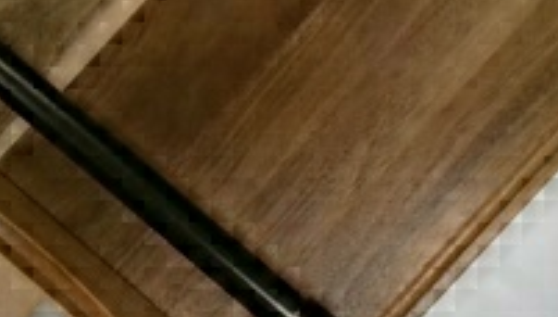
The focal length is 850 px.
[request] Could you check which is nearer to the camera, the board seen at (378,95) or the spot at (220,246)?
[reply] spot at (220,246)
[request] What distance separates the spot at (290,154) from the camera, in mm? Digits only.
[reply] 456
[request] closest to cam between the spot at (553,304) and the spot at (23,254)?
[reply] spot at (23,254)
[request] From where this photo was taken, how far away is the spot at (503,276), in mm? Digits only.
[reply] 459
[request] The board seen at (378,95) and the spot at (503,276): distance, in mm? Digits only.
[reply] 117
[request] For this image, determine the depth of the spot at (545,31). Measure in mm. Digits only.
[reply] 450
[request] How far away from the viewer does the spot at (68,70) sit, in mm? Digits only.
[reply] 470
